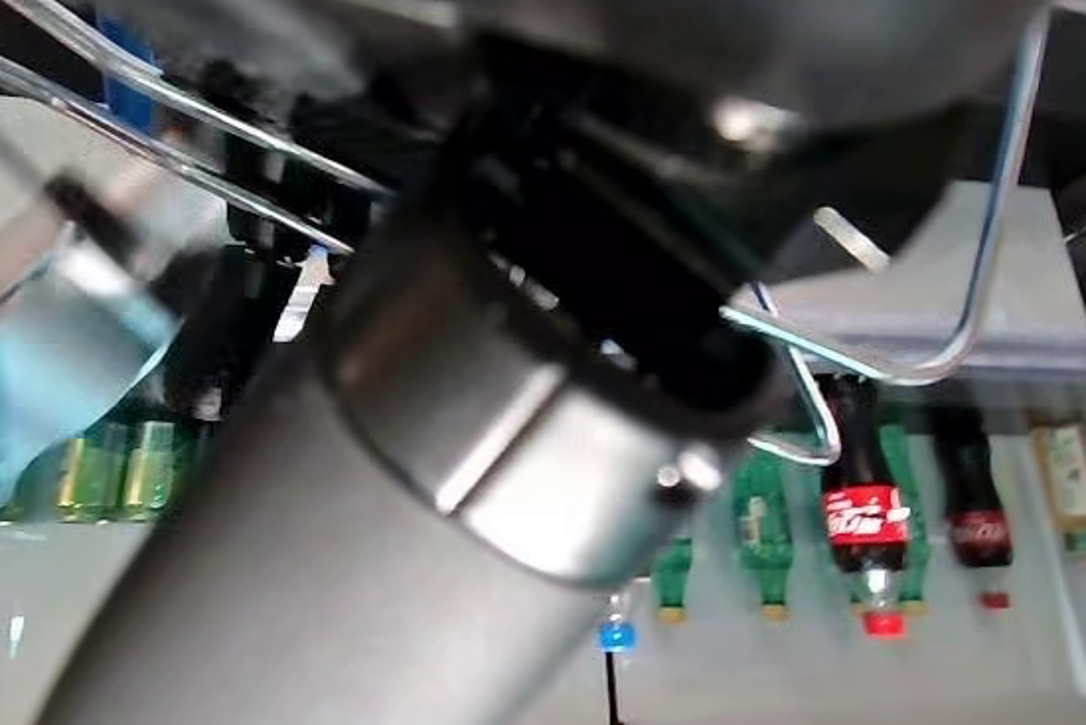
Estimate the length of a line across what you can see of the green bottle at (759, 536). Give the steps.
Real size ≈ 5.2 cm
Opposite edges: (739, 539), (788, 533)
Apparent size = √((788 − 739)² + (539 − 533)²) = 49 px
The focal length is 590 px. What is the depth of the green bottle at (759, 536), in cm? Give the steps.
Depth = focal length × real size ÷ apparent size = 590 × 5.2 ÷ 49 = 62.6 cm
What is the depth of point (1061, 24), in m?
0.610
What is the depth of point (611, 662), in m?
0.639
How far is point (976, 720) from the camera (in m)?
0.672
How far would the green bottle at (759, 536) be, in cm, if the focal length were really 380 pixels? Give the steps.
Depth = focal length × real size ÷ apparent size = 380 × 5.2 ÷ 49 = 40.3 cm
